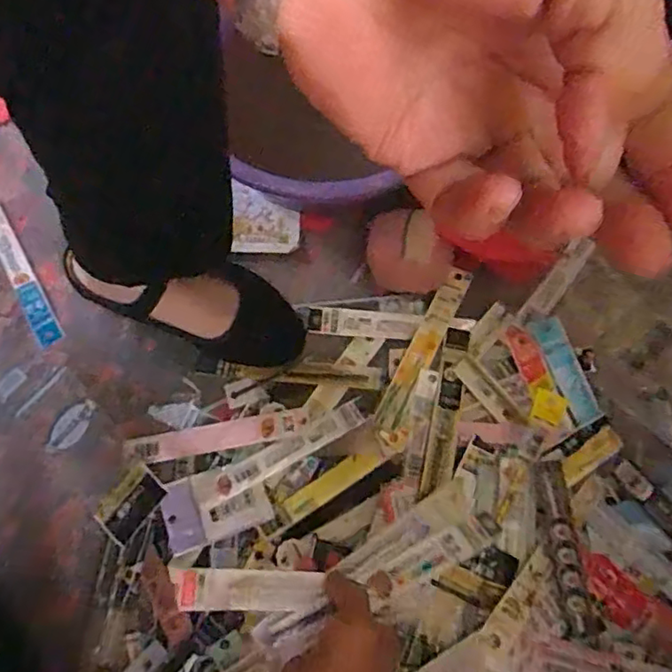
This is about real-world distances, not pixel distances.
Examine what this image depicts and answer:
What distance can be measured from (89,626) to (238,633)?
12.9 centimetres

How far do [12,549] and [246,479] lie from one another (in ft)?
0.72

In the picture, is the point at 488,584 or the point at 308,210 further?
the point at 308,210

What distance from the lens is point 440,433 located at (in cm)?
54.3

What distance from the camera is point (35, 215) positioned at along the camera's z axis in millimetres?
632

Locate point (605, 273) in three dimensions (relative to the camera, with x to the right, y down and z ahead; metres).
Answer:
(0.276, -0.064, 0.614)

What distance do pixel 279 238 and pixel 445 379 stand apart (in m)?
0.22

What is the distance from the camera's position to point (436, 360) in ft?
1.85

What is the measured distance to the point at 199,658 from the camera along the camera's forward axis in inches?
19.23

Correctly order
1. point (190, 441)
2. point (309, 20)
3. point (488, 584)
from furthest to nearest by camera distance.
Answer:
point (190, 441) → point (488, 584) → point (309, 20)

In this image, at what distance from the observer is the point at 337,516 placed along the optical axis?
0.53m

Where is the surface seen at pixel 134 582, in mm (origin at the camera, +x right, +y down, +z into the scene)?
(-172, 210, 512)

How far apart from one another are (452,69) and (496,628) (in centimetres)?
45.6

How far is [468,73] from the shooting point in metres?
0.15

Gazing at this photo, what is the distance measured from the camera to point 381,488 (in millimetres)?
536

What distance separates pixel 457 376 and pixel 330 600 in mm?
242

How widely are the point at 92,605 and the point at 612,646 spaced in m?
0.43

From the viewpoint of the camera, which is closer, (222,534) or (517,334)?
(222,534)

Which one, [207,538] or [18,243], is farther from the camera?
[18,243]

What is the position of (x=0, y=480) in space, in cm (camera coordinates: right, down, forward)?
(-31.2, 13.4, 55.8)

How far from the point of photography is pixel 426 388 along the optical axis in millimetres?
556

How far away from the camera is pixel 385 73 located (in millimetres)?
135

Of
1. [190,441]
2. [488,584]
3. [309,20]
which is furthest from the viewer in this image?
[190,441]
